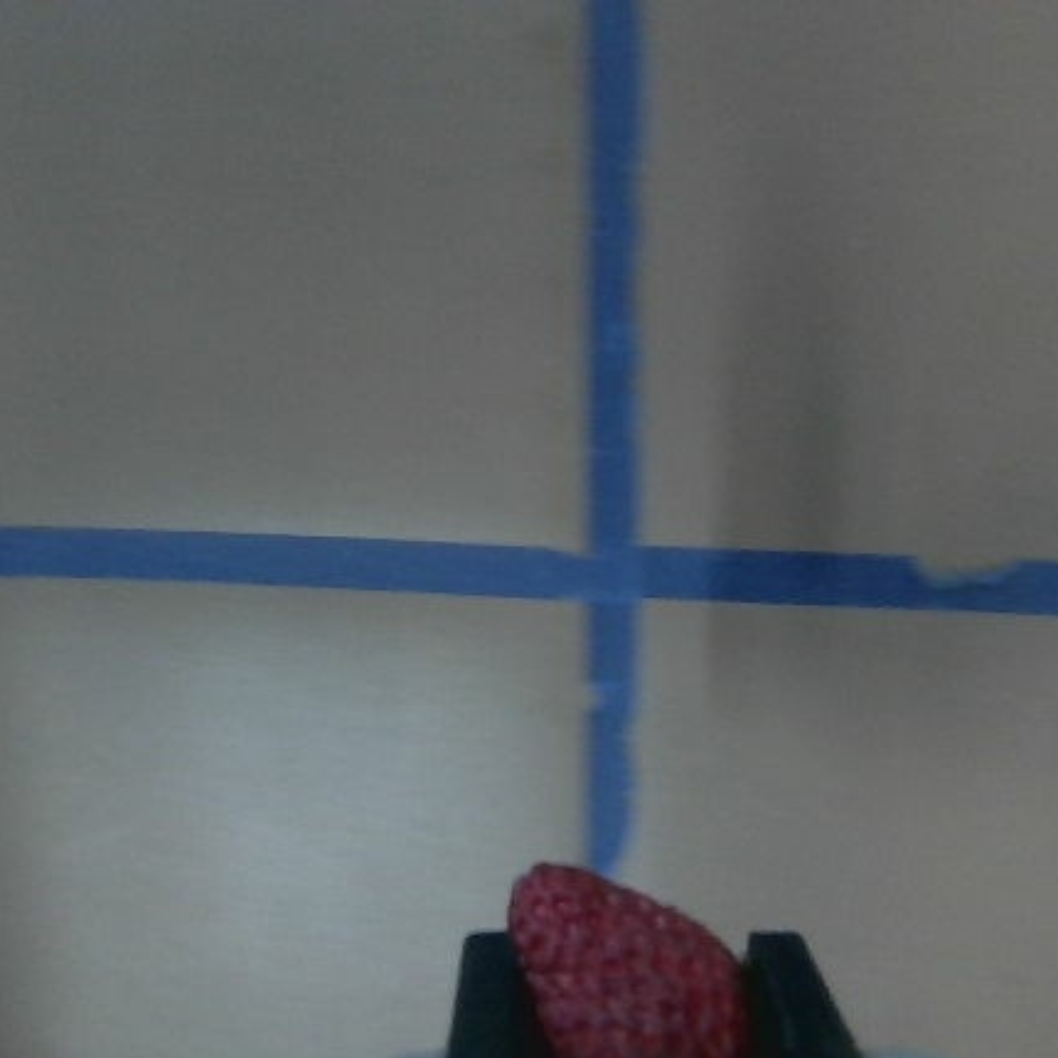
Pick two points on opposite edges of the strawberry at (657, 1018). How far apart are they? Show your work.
Physical size ≈ 2.4 cm
Edge pixels: (541, 1026), (747, 1012)
Apparent size = √((747 − 541)² + (1026 − 1012)²) = 206 px
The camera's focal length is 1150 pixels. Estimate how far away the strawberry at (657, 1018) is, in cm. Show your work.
Distance from the camera = focal length × physical size / apparent size = 1150 × 2.4 / 206 = 13.4 cm
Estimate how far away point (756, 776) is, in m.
0.216
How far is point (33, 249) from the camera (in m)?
0.213
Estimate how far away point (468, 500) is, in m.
0.212
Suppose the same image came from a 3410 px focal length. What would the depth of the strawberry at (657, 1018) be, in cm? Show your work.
Distance from the camera = focal length × physical size / apparent size = 3410 × 2.4 / 206 = 39.7 cm
